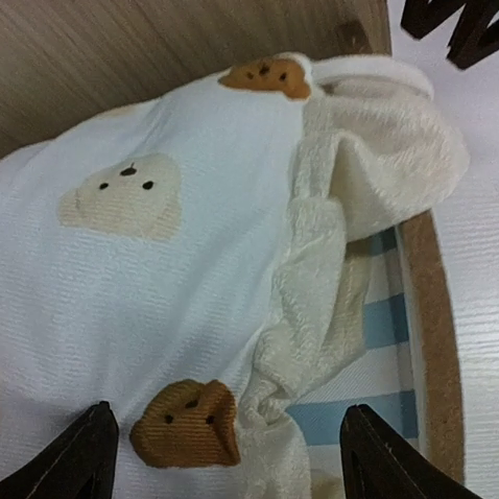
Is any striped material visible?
Yes, blue and white stripes.
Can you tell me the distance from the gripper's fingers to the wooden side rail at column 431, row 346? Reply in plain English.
The distance separating the wooden side rail at column 431, row 346 from the fingertips is 7.1 cm.
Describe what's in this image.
A white cloth with brown and cream bear faces and a fuzzy cream underside lies rumpled over a blue-and-white striped surface with wooden edges, with dark gripper tips in view.
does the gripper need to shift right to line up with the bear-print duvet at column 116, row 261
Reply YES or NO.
NO
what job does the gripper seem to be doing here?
It looks like it's handling or straightening a small blanket on what could be a toy bed.
